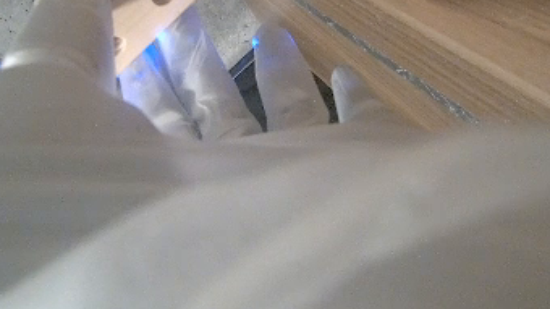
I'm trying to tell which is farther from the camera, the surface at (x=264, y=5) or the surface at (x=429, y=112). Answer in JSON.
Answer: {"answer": "surface at (x=264, y=5)"}
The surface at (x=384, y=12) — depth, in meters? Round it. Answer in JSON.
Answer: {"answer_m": 0.28}
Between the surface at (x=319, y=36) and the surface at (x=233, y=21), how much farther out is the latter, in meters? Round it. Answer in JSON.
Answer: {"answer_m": 0.34}
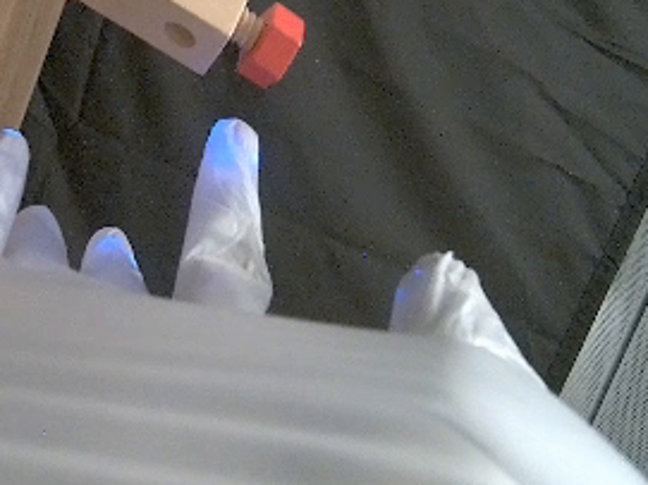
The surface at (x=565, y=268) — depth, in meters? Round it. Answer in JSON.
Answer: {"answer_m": 0.87}
